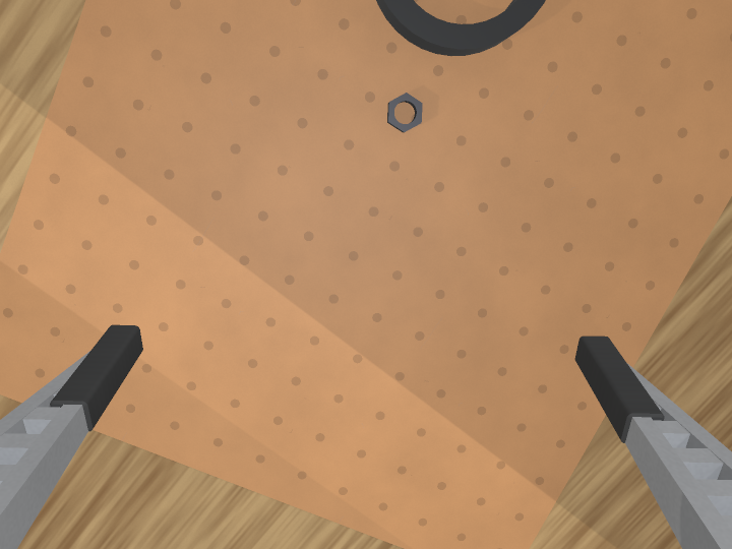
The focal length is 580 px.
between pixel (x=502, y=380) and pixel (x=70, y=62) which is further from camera Pixel (x=502, y=380).
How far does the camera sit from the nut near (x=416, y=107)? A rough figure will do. 13 in.
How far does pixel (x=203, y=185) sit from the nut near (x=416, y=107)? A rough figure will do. 5 in.
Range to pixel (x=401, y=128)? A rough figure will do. 13 in.
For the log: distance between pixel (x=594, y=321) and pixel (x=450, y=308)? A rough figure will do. 4 in.
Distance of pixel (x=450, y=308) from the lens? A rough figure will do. 15 in.
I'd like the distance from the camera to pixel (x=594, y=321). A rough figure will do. 15 in.
